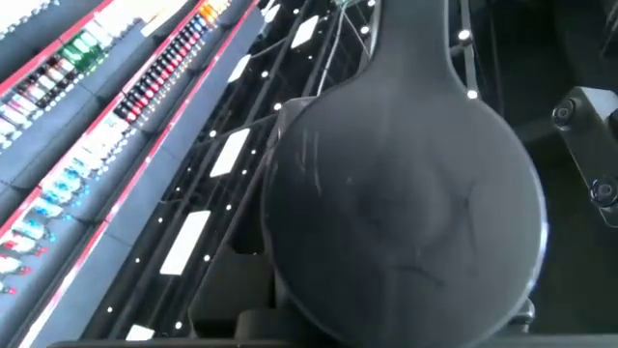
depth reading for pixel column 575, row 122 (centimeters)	22.5
